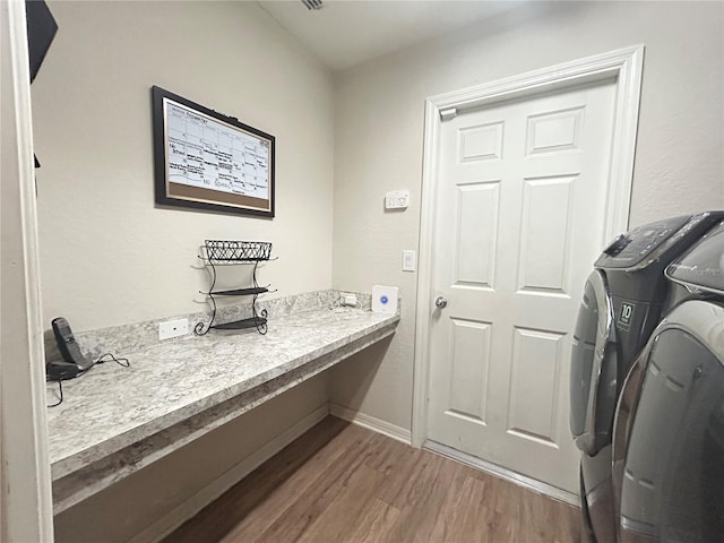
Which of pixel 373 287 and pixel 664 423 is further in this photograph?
pixel 373 287

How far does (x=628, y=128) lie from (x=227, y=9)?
1.91m

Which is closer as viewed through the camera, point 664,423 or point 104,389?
point 664,423

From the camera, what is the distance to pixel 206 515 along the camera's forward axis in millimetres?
1398

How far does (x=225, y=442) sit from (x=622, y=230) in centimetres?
214

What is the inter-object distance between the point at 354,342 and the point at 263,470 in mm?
906

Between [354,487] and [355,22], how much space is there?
2.48 metres

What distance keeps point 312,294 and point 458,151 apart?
1.28 metres

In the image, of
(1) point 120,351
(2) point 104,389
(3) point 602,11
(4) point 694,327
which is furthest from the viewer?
(3) point 602,11

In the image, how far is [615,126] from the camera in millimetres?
1359

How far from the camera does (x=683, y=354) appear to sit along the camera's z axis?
1.39ft

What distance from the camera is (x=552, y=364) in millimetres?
1572

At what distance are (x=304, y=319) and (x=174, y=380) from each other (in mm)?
875

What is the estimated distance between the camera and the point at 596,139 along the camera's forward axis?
56.3 inches

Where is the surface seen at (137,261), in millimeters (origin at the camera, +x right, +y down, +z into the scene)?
(-886, -38, 1189)

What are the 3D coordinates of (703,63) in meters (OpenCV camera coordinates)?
(1.35, -0.82, 1.19)

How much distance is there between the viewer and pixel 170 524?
1310mm

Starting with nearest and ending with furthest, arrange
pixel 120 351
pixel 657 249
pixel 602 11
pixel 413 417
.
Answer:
pixel 657 249
pixel 120 351
pixel 602 11
pixel 413 417

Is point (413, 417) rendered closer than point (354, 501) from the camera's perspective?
No

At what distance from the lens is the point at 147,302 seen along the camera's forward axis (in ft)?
4.01

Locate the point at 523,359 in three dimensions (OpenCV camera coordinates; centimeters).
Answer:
(88, 48, 165)

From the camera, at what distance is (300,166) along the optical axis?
190cm

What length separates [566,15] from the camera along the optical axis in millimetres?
1427
